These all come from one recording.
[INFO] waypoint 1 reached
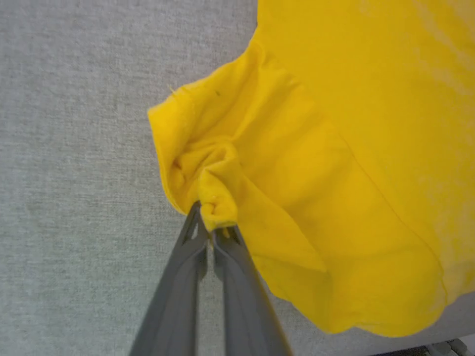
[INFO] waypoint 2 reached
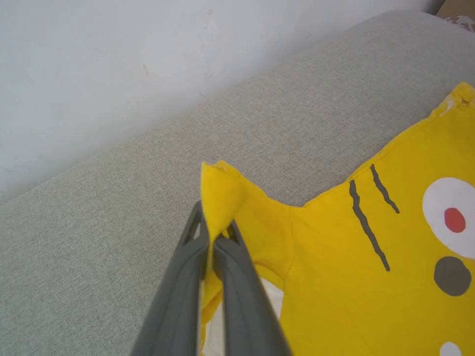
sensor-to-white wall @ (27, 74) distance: 0.265 m
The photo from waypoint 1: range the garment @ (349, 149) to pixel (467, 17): 0.144 m
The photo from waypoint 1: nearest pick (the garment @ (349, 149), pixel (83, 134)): Pixel (83, 134)
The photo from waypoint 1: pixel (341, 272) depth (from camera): 0.129 m
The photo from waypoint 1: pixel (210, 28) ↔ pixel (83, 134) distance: 0.081 m
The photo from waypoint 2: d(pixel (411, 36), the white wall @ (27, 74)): 0.580 m
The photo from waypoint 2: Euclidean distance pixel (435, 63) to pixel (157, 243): 0.460 m
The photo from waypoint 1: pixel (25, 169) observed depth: 0.098 m
